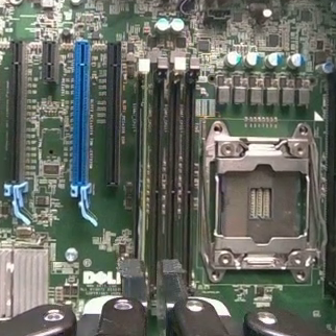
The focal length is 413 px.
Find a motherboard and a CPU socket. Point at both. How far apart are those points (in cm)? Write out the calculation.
Motherboard: at (48, 144), depth ≈ 26.6 cm
CPU socket: at (259, 199), depth ≈ 26.6 cm
Difference in the image plane ≈ 14.1 cm
Depth difference = 26.6 - 26.6 = 0.0 cm
Distance = √(difference in the image plane² + depth difference²) = √(14.1² + 0.0²) = 14.1 cm
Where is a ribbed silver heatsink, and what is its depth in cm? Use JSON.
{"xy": [11, 281], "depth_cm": 25.7}
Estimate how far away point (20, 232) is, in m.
0.262
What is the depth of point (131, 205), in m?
0.266
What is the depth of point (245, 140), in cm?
26.5
